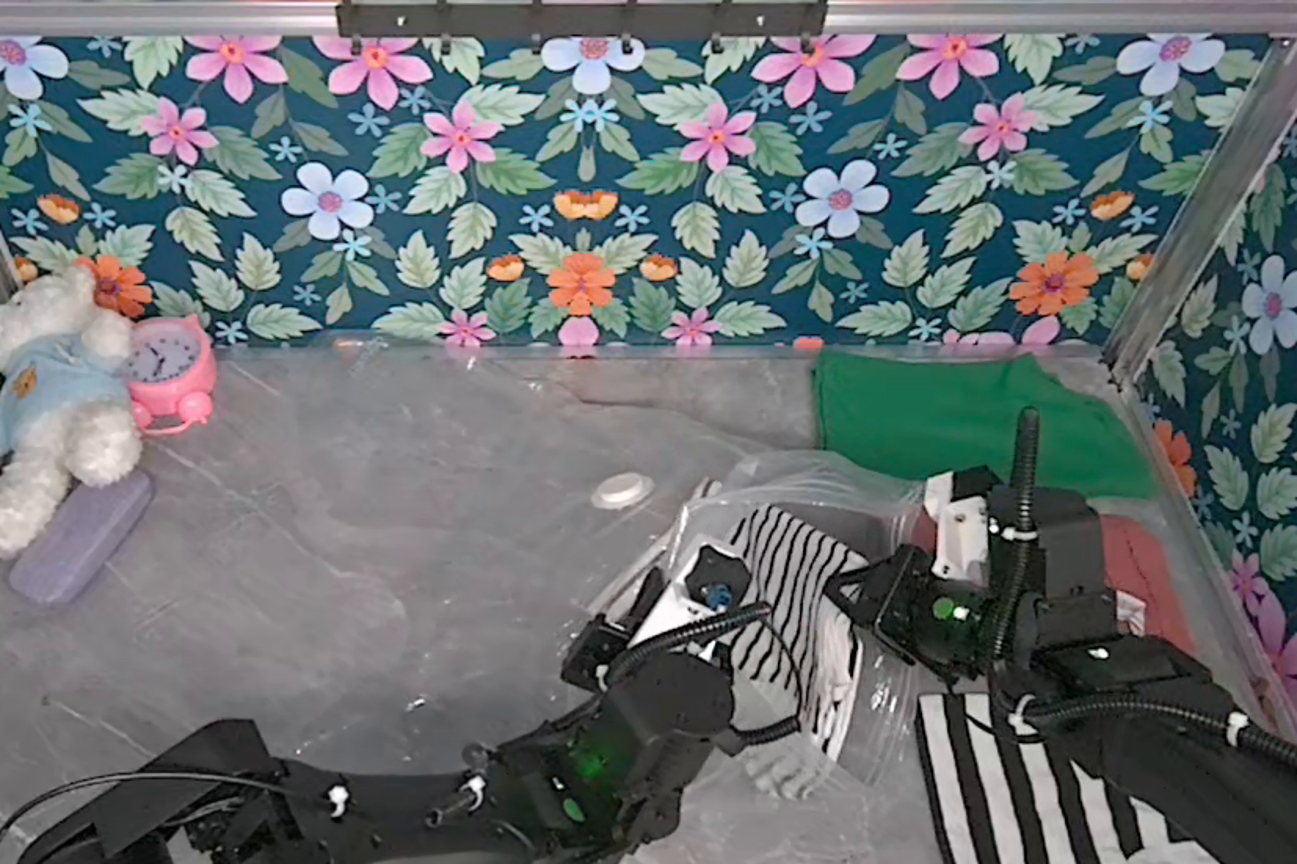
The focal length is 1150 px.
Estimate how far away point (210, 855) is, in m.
0.520
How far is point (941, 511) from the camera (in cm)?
82.2
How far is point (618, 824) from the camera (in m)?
0.656
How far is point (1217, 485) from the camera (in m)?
1.127
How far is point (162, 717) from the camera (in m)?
0.968
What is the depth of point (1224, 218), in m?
1.094
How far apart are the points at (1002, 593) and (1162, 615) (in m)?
0.395
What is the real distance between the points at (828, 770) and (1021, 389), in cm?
51.1
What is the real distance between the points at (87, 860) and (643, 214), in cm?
82.3
